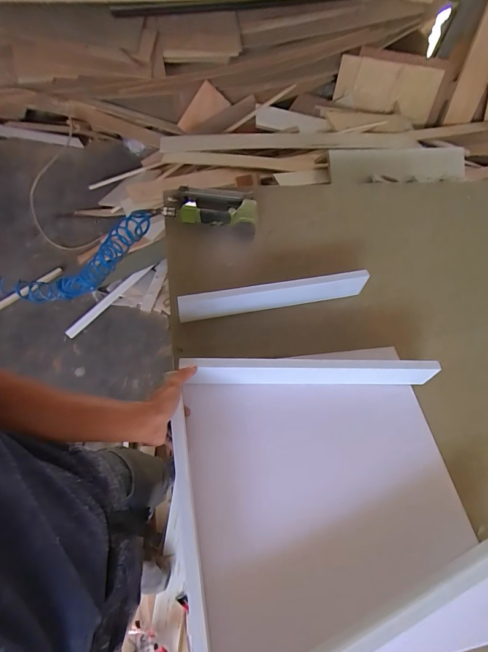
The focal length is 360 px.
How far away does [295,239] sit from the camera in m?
0.907

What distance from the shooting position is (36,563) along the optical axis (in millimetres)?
305

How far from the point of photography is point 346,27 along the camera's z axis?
160.6 cm

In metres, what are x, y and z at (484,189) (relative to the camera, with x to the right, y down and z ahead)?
(0.686, -0.390, 1.023)

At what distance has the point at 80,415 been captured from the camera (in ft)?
1.542

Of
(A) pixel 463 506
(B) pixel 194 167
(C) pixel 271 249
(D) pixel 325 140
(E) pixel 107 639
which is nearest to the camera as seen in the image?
(E) pixel 107 639

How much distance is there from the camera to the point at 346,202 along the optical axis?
3.146 feet

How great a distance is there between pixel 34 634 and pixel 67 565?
0.167 ft

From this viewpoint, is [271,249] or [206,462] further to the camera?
[271,249]

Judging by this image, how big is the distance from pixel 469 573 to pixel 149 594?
3.074 feet

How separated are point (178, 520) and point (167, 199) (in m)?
0.987

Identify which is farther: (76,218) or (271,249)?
(76,218)

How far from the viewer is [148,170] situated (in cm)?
196.9

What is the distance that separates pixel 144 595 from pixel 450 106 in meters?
2.528

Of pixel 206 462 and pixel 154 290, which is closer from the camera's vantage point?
pixel 206 462

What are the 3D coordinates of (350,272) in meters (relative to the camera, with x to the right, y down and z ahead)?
(0.234, -0.116, 0.784)

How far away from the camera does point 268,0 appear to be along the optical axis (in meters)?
1.632

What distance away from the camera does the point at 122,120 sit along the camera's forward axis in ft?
6.243

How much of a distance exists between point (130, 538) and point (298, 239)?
0.720 meters

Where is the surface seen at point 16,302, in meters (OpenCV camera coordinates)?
(-0.990, -0.100, 1.560)

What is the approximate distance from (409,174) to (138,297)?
4.091 feet

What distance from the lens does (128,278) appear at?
168.6 cm

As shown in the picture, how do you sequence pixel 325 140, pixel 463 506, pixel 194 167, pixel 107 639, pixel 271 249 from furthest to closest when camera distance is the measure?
pixel 325 140 > pixel 194 167 > pixel 271 249 > pixel 463 506 > pixel 107 639
